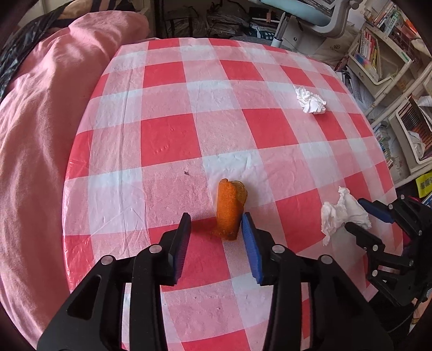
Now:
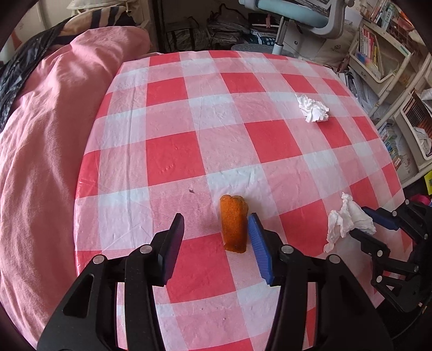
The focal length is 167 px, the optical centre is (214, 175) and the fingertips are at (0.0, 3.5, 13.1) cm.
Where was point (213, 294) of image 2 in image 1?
[206, 282]
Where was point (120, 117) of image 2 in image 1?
[115, 97]
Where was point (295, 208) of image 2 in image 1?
[291, 196]
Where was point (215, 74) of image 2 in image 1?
[214, 60]
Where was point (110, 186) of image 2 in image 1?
[101, 167]
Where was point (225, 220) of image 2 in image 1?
[221, 205]
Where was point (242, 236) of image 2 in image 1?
[238, 222]
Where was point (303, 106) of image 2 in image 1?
[301, 97]
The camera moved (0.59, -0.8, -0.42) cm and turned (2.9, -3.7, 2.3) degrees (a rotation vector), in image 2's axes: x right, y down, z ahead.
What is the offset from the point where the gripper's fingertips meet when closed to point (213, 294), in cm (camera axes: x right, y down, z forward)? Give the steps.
Same point in image 1: (206, 282)
Lens distortion: too large to triangulate
Depth by eye: about 11.3 cm
Right of the camera: about -0.1 cm
Down from the camera: about 9.9 cm
From the fingertips = (right, down, depth) - fingertips = (-0.1, 9.9, 11.3) - (0.0, 3.5, 13.1) = (-0.1, 6.4, -1.8) cm
Between the fingers? no
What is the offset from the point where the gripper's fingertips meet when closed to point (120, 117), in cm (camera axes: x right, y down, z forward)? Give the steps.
Same point in image 1: (115, 97)
Lens distortion: too large to triangulate
Depth by eye: about 18.1 cm
Right of the camera: about -12.2 cm
Down from the camera: about -7.5 cm
From the fingertips = (right, down, depth) - fingertips = (-12.2, -7.5, 18.1) - (0.0, 3.5, 13.1) = (-12.2, -11.0, 5.0) cm
Between the fingers? no
